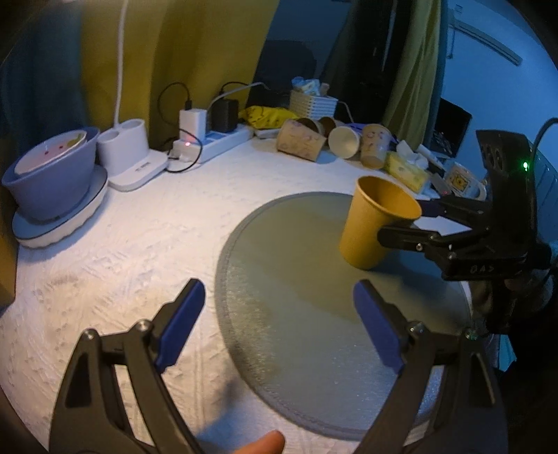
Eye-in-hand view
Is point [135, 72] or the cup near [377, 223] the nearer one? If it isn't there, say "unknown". the cup near [377, 223]
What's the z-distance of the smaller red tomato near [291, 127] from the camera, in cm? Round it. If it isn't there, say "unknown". unknown
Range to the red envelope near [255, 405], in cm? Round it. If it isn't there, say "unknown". unknown
